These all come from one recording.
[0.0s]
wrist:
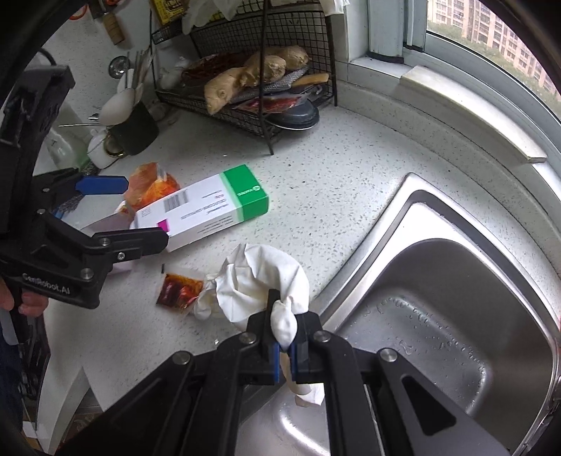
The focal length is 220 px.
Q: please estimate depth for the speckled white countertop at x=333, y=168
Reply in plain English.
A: The speckled white countertop at x=333, y=168 has a depth from the camera of 22.1 centimeters.
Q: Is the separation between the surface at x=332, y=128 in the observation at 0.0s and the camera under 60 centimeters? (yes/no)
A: yes
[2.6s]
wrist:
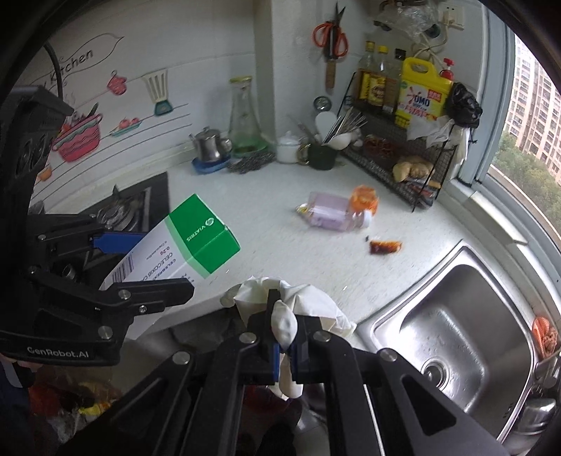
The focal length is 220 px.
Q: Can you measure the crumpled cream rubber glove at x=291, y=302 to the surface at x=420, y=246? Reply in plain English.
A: The estimated distance from the surface at x=420, y=246 to the crumpled cream rubber glove at x=291, y=302 is 39.8 centimeters.
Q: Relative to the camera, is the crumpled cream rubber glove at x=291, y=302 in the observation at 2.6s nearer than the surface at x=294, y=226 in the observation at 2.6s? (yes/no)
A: yes
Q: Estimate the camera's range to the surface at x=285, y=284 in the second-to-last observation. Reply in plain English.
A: The camera sees the surface at x=285, y=284 in the second-to-last observation at a depth of 10.9 centimeters.
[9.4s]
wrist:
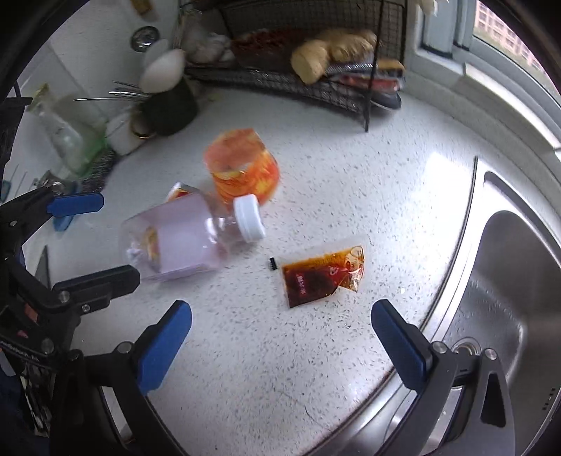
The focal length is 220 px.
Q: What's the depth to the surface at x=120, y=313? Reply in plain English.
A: The surface at x=120, y=313 sits 18.1 centimeters from the camera.
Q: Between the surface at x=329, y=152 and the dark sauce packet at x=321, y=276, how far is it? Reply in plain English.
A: The dark sauce packet at x=321, y=276 and the surface at x=329, y=152 are 13.5 centimeters apart.
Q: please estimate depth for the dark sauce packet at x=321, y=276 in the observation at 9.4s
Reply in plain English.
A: The distance between the lens and the dark sauce packet at x=321, y=276 in the observation at 9.4s is 15.8 centimeters.
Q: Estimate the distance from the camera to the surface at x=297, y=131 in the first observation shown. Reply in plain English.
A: The photo places the surface at x=297, y=131 in the first observation shown at a depth of 25.8 centimeters.
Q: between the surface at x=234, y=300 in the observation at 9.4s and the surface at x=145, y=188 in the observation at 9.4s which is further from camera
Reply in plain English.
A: Seen from the camera, of the surface at x=234, y=300 in the observation at 9.4s and the surface at x=145, y=188 in the observation at 9.4s the further one is the surface at x=145, y=188 in the observation at 9.4s.
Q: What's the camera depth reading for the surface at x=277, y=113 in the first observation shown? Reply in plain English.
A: The distance between the lens and the surface at x=277, y=113 in the first observation shown is 20.9 centimeters.
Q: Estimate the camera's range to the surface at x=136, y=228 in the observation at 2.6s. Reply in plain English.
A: In camera coordinates, the surface at x=136, y=228 in the observation at 2.6s has a depth of 36.1 centimeters.
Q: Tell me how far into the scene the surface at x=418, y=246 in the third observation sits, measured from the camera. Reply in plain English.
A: In camera coordinates, the surface at x=418, y=246 in the third observation has a depth of 16.1 centimeters.
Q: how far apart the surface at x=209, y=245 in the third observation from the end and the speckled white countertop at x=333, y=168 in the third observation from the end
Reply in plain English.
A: distance from the surface at x=209, y=245 in the third observation from the end to the speckled white countertop at x=333, y=168 in the third observation from the end is roughly 15.3 centimeters
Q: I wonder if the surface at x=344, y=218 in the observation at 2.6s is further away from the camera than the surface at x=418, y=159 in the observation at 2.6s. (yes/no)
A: no
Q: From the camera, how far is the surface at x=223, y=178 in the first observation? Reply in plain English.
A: The surface at x=223, y=178 in the first observation appears at a camera distance of 20.3 centimeters.
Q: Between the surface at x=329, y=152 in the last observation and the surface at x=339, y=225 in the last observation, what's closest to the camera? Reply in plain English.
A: Of the surface at x=329, y=152 in the last observation and the surface at x=339, y=225 in the last observation, the shallower in depth is the surface at x=339, y=225 in the last observation.
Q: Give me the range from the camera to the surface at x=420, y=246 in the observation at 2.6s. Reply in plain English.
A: The range from the camera to the surface at x=420, y=246 in the observation at 2.6s is 38.1 centimeters.
